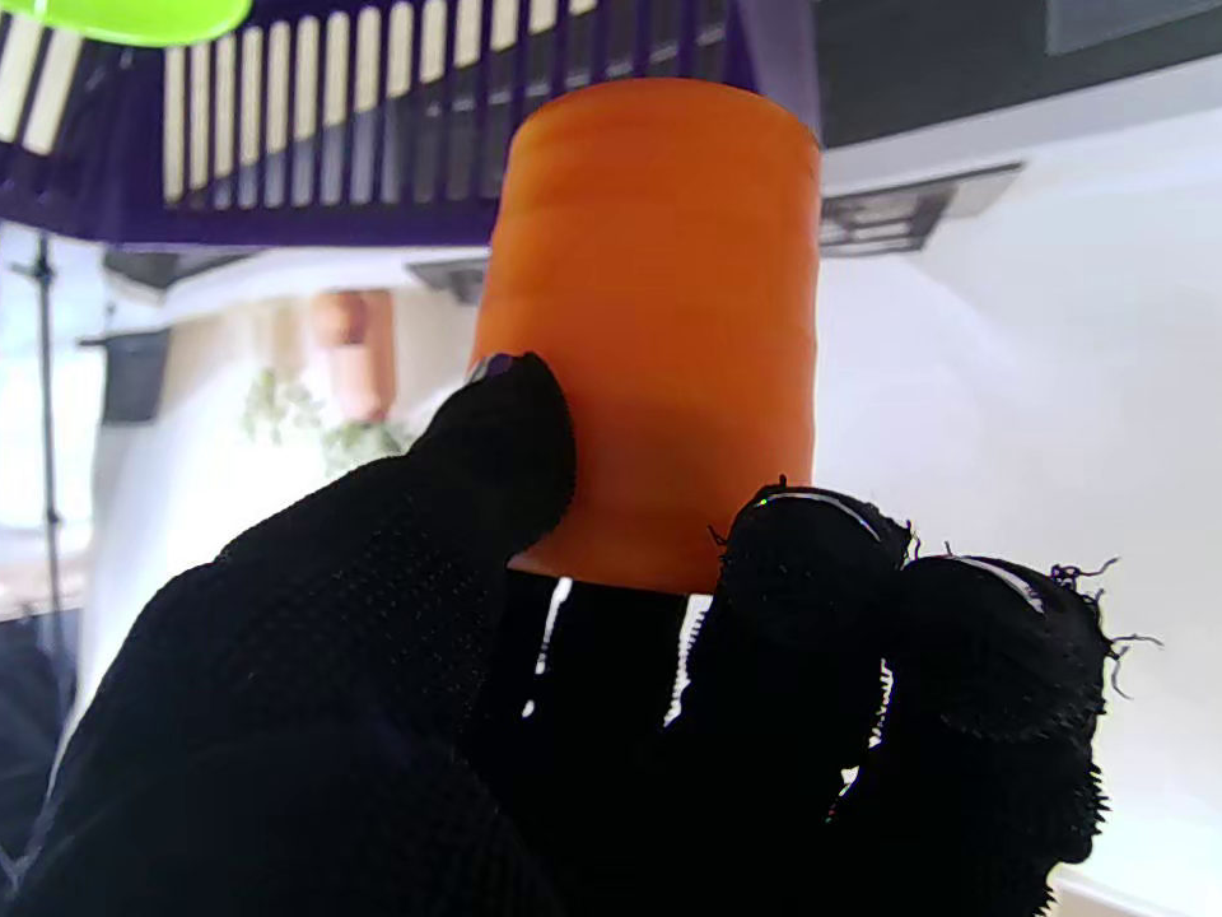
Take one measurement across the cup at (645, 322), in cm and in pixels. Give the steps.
Real size ≈ 8.9 cm
Opposite edges: (638, 589), (653, 78)
Size in pixels = sqrt((653 - 638)^2 + (589 - 78)^2) = 511 px
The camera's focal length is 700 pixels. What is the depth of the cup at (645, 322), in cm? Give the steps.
Distance from the camera = focal length * real size / size in pixels = 700 * 8.9 / 511 = 12.2 cm
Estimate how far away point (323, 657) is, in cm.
6.4
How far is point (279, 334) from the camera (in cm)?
78.2
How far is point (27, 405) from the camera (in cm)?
242.2
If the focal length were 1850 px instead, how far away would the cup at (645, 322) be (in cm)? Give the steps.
Distance from the camera = focal length * real size / size in pixels = 1850 * 8.9 / 511 = 32.2 cm
